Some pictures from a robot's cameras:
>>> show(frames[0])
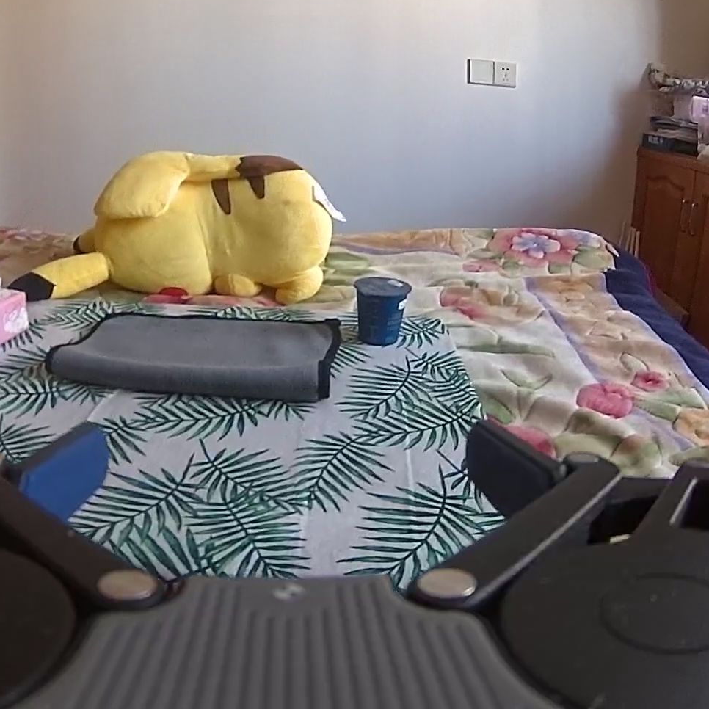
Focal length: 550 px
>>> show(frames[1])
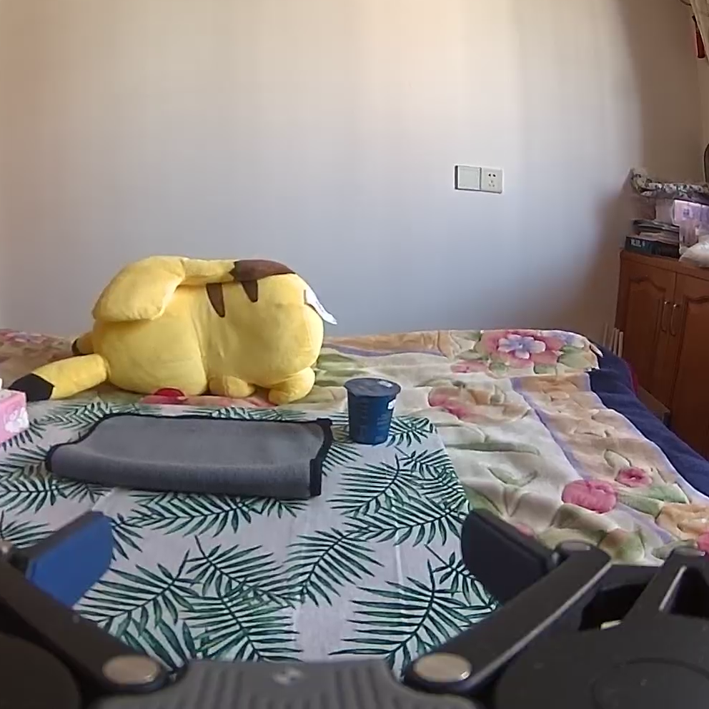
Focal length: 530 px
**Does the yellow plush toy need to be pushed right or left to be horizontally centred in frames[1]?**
Right.

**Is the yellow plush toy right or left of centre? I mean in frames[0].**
Left.

